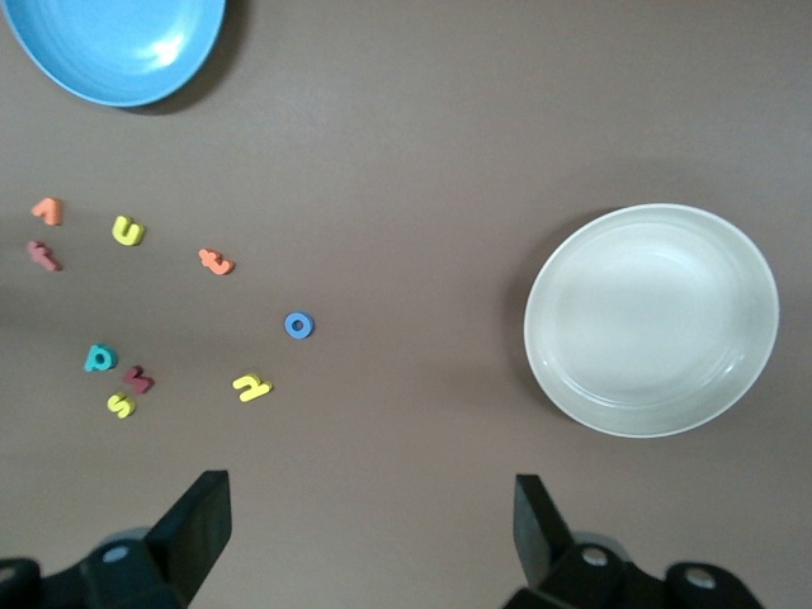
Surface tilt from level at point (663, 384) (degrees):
6 deg
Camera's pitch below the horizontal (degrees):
75 deg
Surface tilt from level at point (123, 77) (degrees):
22 deg
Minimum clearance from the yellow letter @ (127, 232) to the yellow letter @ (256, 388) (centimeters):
15.8cm
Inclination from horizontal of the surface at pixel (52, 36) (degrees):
29 deg
